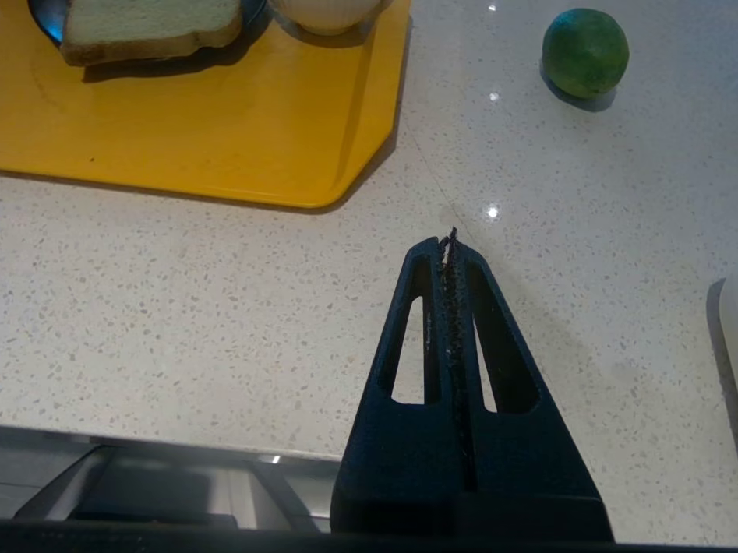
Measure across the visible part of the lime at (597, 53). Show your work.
Physical size ≈ 6.7 cm
Edge pixels: (542, 53), (629, 53)
Size in pixels = 629 - 542 = 87 px
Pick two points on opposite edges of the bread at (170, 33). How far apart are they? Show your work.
Physical size ≈ 12.9 cm
Edge pixels: (63, 33), (238, 33)
Size in pixels = 238 - 63 = 175 px
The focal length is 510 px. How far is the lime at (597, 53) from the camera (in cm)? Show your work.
Distance from the camera = focal length × physical size / size in pixels = 510 × 6.7 / 87 = 39.3 cm
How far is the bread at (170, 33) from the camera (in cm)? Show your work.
Distance from the camera = focal length × physical size / size in pixels = 510 × 12.9 / 175 = 37.6 cm
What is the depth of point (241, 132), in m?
0.396
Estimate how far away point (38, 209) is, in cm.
34.7
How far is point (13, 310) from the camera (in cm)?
31.3
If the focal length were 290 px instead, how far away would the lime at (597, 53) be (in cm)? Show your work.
Distance from the camera = focal length × physical size / size in pixels = 290 × 6.7 / 87 = 22.3 cm
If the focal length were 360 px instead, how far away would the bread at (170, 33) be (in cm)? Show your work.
Distance from the camera = focal length × physical size / size in pixels = 360 × 12.9 / 175 = 26.5 cm
